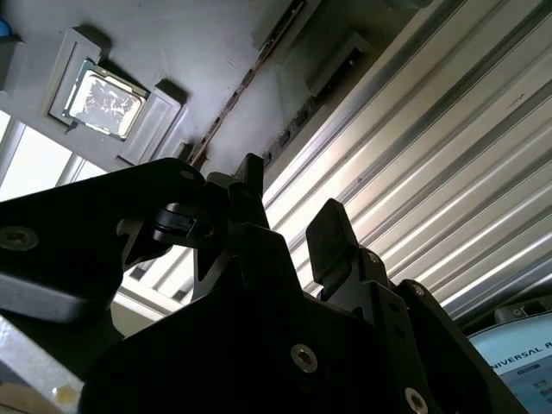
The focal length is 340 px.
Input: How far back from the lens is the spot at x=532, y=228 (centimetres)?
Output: ~24.9 centimetres
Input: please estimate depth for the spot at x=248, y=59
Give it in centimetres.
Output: ~18.6 centimetres
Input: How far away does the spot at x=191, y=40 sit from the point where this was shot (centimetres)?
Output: ~18.1 centimetres
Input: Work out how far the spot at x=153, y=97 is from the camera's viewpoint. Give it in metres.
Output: ~0.189 metres
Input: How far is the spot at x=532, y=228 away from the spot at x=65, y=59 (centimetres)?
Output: ~32.2 centimetres
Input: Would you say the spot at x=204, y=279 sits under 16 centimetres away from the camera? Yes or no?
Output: Yes
